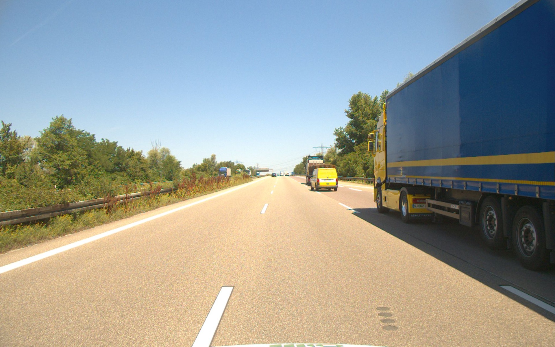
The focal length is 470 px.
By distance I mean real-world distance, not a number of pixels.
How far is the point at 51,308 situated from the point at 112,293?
799mm

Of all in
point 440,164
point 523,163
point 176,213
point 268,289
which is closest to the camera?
point 268,289

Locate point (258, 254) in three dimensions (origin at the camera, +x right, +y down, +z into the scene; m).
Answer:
(-0.44, 1.51, 8.80)

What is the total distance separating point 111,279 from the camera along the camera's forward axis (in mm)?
6856

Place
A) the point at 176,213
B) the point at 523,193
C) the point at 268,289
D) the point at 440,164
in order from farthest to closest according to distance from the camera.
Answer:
1. the point at 176,213
2. the point at 440,164
3. the point at 523,193
4. the point at 268,289

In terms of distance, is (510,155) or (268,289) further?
(510,155)

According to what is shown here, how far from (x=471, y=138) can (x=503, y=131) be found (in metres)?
1.38

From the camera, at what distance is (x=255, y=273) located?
23.2 ft

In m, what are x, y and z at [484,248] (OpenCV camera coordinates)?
(4.01, 1.46, 9.23)

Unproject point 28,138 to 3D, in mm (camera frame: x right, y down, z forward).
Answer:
(-35930, -4368, 66062)

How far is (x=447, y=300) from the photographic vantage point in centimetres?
559

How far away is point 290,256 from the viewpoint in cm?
859

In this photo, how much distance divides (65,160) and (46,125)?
4722 mm

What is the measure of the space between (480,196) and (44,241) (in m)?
10.2

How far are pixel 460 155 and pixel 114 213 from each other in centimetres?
1187

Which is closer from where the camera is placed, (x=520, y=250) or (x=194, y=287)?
(x=194, y=287)

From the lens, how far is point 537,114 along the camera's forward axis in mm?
7032

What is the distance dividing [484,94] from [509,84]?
2.86 feet

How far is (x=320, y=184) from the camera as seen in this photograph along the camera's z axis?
127 feet

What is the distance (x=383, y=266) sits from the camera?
24.8ft

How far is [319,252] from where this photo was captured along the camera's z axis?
8.92m

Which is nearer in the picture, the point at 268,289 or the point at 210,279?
the point at 268,289

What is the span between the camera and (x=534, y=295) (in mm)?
5676
